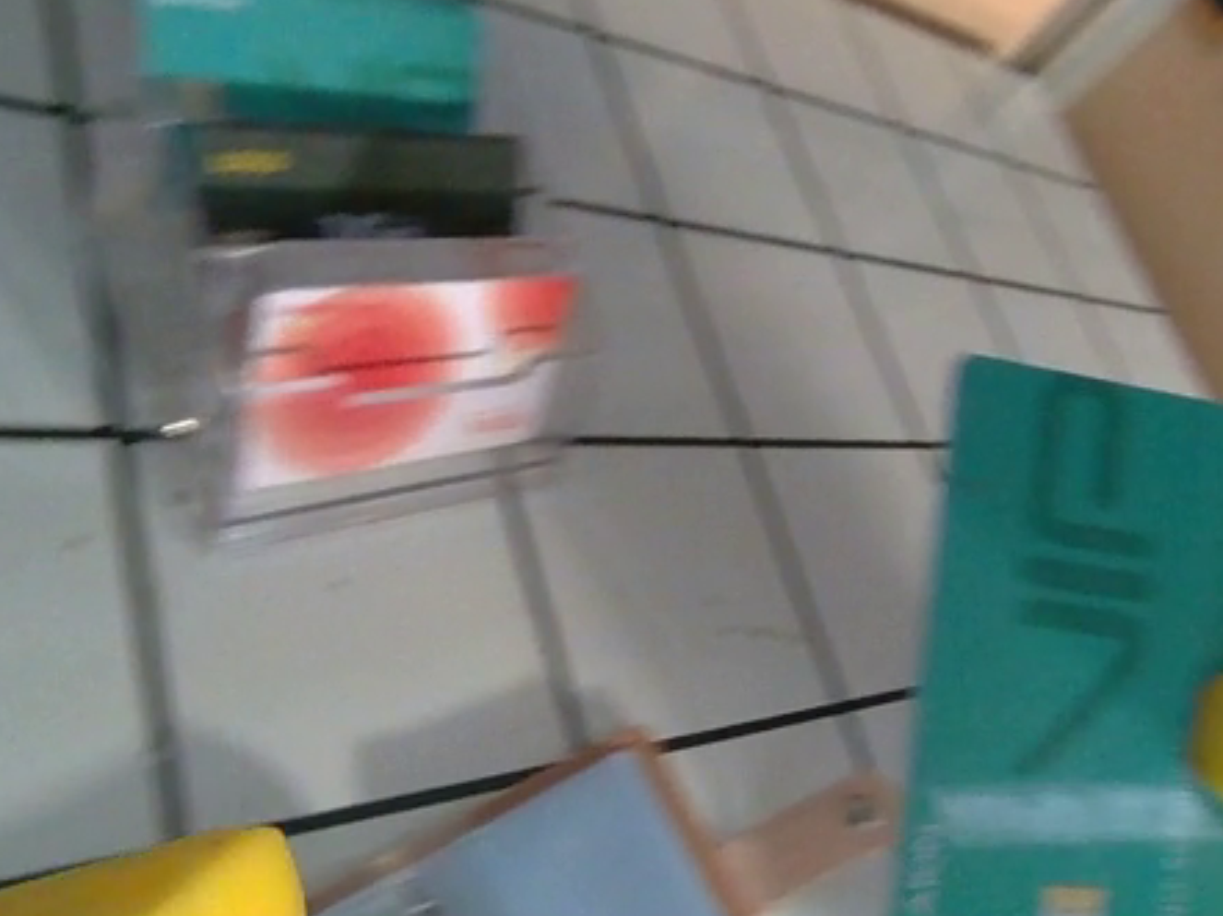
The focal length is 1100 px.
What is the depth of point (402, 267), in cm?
26.4
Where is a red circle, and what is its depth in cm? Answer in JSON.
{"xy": [374, 341], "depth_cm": 26.5}
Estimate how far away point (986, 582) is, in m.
0.149
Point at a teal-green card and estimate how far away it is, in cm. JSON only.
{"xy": [1069, 862], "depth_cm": 14.7}
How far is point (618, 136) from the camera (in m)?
0.437
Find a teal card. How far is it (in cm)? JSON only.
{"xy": [294, 45], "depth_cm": 26.8}
